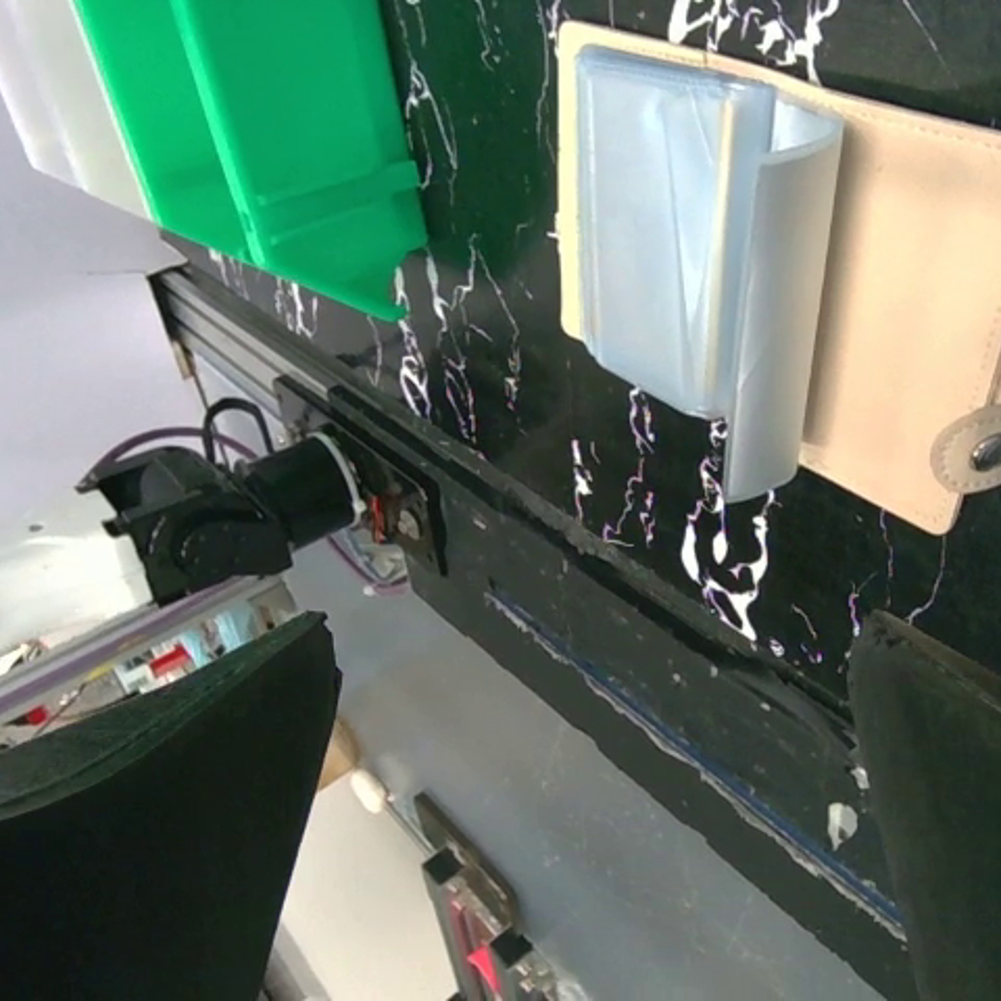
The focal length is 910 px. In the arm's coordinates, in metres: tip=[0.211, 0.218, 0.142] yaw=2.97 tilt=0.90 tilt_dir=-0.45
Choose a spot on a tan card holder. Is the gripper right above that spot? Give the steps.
Tan card holder: at (941, 380)
Going straight down, the gripper lands at: (994, 383)
Offset right in the picture ≈ -0.013 m
Offset up in the picture ≈ -0.004 m
Picture right, in the arm's axes = (cos(yaw), sin(yaw)) = (cos(2.97), sin(2.97)) = (-0.985, 0.171)
Picture up, in the arm's axes = (-sin(yaw), cos(yaw)) = (-0.171, -0.985)
Move = offset right × picture right + offset up × picture up = -0.013 × (-0.985, 0.171) + (-0.004) × (-0.171, -0.985) = (0.013, 0.002) m
New position = tip + move = (0.211, 0.218) + (0.013, 0.002) = (0.224, 0.220) m
Distance to move = √(0.013² + 0.002²) = 0.013 m
Lined up (within 0.02 m)? 0.013 < 0.02, so yes
